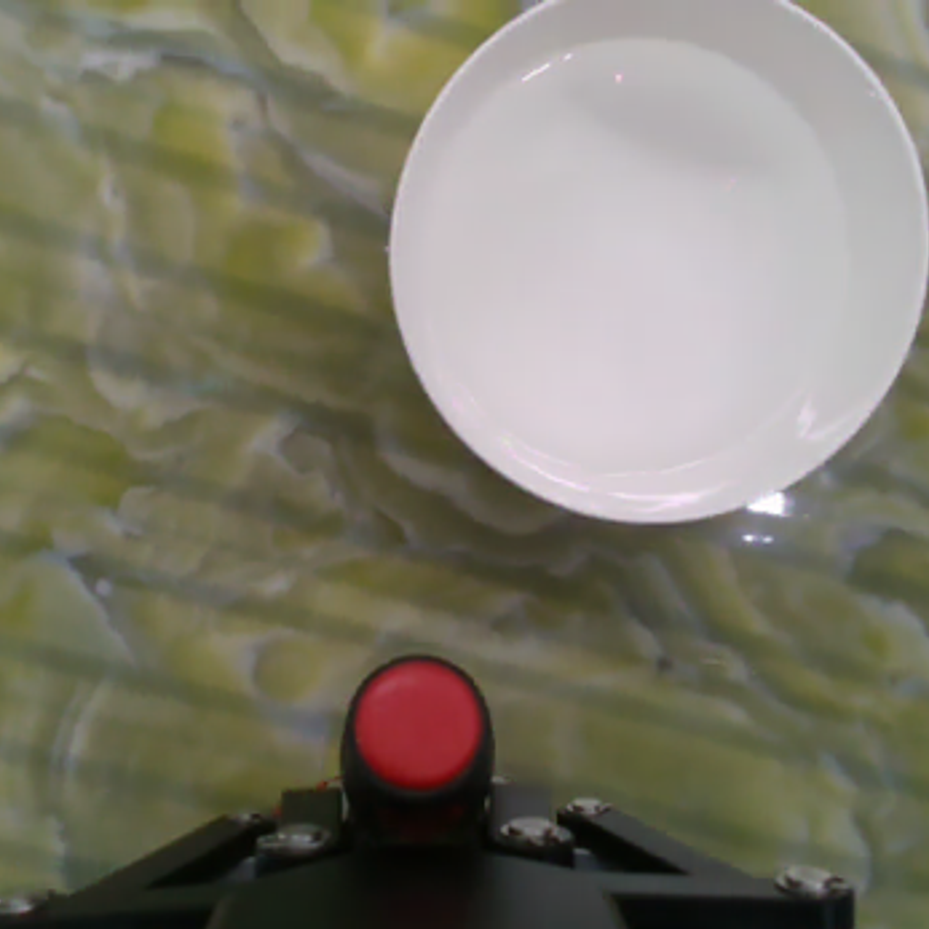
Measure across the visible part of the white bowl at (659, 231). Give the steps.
True size: about 18.2 cm
Edges: (392, 261), (927, 261)
Size in the image = 927 - 392 = 535 px
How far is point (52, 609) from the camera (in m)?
0.48
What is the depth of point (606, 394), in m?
0.46
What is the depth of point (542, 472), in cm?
42.2
